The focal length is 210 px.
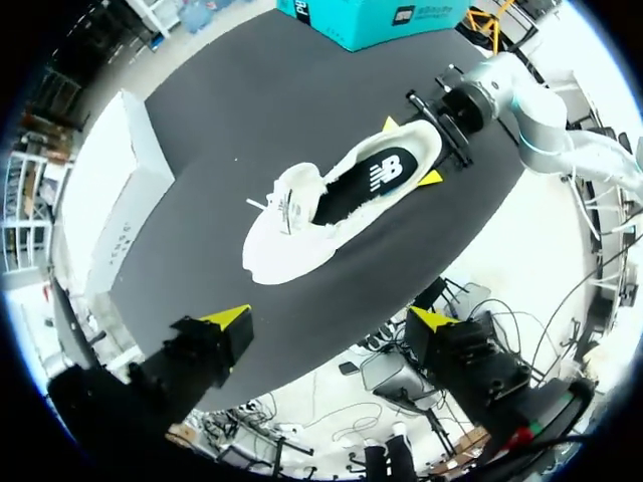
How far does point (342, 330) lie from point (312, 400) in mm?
1251

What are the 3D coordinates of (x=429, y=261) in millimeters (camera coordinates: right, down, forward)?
(164, 40, 307)

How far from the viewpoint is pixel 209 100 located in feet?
0.965

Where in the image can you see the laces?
[255, 204]

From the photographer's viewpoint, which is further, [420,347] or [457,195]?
[457,195]

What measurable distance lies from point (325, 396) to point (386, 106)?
1.516 metres

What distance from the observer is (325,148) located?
300 millimetres

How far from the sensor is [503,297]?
1.109 metres

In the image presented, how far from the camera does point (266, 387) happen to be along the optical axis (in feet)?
1.040

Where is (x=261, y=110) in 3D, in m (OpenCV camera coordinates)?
(-0.107, -0.209, 0.296)

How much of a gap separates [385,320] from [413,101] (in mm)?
343

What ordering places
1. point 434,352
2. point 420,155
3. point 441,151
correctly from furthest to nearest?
point 441,151 > point 420,155 > point 434,352

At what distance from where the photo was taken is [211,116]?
0.296 meters

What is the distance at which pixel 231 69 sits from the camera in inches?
11.48

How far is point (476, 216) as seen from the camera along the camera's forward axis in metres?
0.306

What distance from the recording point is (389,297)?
30.9cm

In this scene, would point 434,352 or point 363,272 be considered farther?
point 363,272

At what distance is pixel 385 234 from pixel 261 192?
0.194 meters
